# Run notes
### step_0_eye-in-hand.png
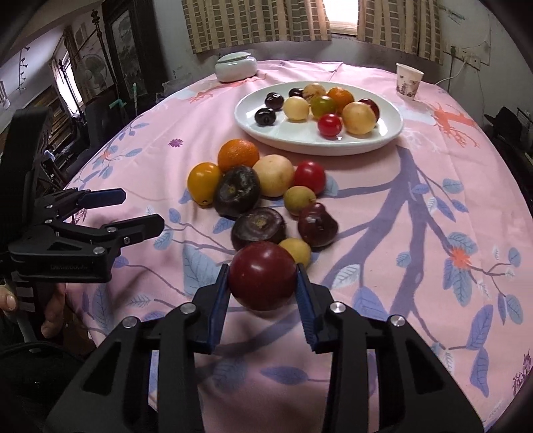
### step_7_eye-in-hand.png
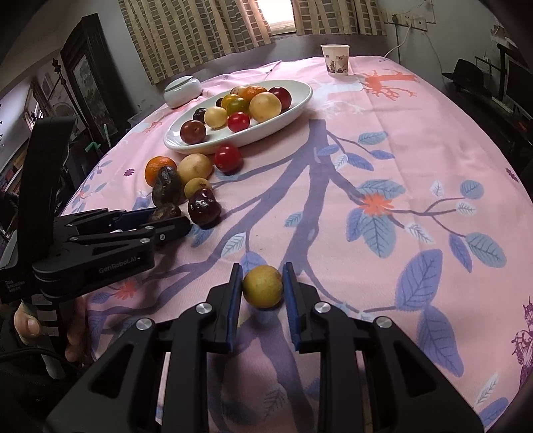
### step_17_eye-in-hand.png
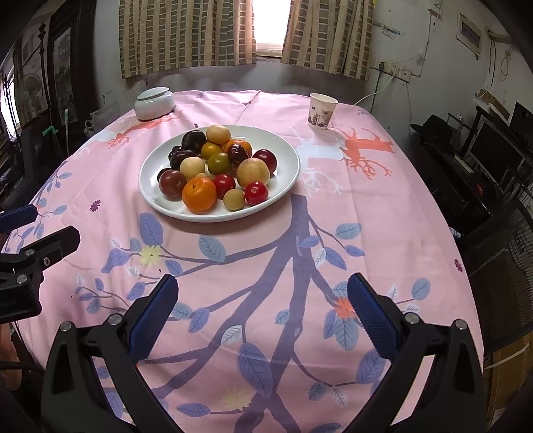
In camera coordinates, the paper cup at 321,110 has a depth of 431 millimetres.
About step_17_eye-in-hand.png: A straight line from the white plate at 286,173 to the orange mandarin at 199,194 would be 138 millimetres long.
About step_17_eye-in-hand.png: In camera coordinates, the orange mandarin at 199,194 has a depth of 238 millimetres.
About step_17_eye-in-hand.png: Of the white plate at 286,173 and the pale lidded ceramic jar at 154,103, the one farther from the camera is the pale lidded ceramic jar.
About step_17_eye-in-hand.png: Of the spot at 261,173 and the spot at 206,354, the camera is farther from the spot at 261,173.
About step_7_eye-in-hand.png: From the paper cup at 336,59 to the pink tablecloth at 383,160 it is 370 millimetres.
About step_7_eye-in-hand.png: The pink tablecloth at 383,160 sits 174 millimetres from the camera.
